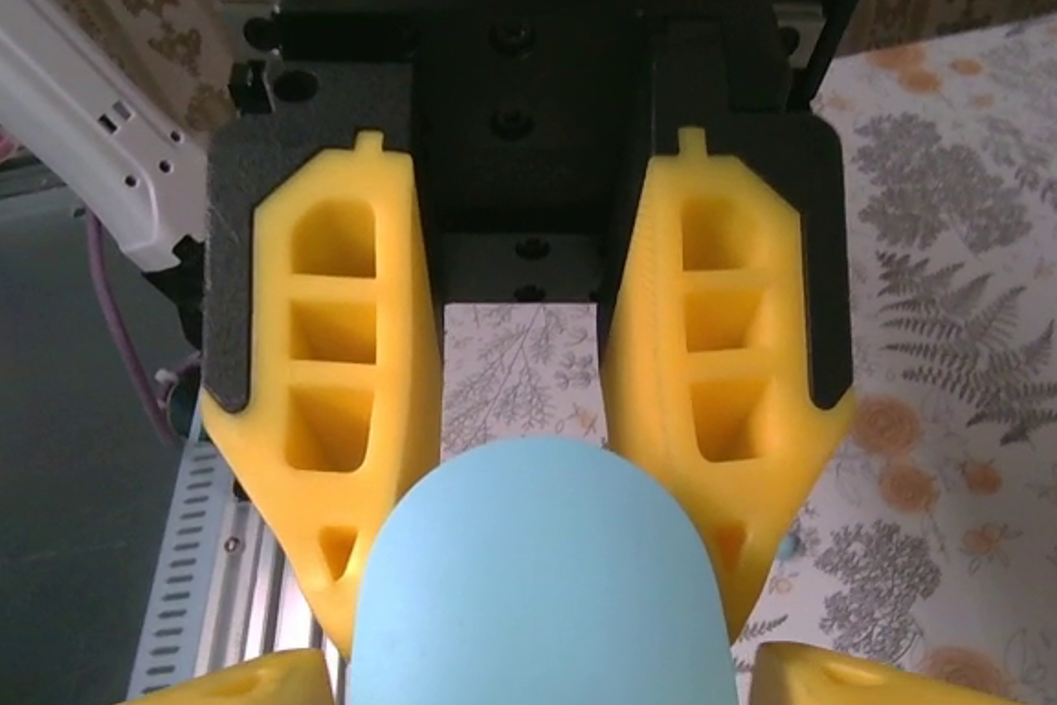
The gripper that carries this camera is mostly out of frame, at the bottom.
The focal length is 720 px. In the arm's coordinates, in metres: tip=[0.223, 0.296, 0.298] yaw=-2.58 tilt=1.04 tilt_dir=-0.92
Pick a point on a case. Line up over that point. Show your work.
Case: at (538, 649)
Going straight down, the gripper lands at: (542, 680)
Error right in the picture ≈ 0.004 m
Error up in the picture ≈ -0.003 m
Picture right, in the arm's axes = (cos(yaw), sin(yaw)) = (cos(-2.58), sin(-2.58)) = (-0.846, -0.533)
Picture up, in the arm's axes = (-sin(yaw), cos(yaw)) = (0.533, -0.846)
Move = error right × picture right + error up × picture up = 0.004 × (-0.846, -0.533) + (-0.003) × (0.533, -0.846) = (-0.005, 0.000) m
Goal = tip + move = (0.223, 0.296) + (-0.005, 0.000) = (0.218, 0.296) m
Length of the move = √((-0.005)² + 0.000²) = 0.005 m
Lined up already (within 0.02 m)? 0.005 < 0.02, so yes
